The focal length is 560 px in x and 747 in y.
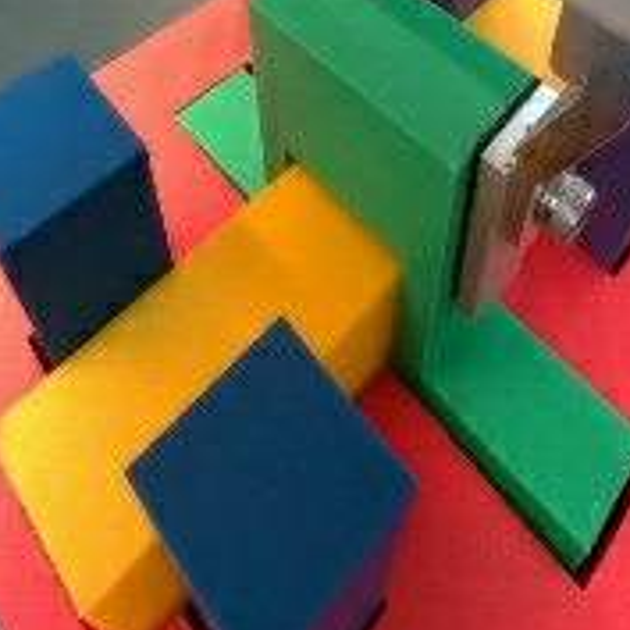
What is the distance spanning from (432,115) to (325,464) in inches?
2.21

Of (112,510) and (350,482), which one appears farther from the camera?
(112,510)

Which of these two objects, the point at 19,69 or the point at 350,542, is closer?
the point at 350,542

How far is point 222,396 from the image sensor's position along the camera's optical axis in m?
0.09

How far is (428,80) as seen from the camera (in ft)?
0.36

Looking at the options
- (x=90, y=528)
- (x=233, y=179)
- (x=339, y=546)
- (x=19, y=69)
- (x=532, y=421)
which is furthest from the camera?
(x=19, y=69)

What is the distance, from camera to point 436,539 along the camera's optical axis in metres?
0.13

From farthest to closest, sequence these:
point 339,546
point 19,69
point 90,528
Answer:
point 19,69
point 90,528
point 339,546

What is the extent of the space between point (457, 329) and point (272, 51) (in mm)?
68

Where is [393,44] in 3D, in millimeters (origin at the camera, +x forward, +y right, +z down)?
(117, 17, -43)

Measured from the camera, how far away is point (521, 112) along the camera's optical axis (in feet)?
0.34

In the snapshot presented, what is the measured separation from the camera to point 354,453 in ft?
0.27

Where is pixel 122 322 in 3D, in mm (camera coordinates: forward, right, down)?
(119, -40, 1)

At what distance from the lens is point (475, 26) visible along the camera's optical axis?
0.551 feet

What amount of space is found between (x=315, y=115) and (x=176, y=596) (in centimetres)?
8.3

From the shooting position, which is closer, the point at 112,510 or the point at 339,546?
the point at 339,546

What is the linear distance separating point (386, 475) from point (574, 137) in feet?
0.18

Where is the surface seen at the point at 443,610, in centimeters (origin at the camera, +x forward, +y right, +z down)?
(12.3, 2.9, 5.0)

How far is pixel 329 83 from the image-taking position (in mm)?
116

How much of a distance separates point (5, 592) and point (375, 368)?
0.09m

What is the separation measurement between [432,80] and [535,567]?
86 mm

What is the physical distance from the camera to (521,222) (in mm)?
105

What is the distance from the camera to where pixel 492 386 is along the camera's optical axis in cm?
14.0
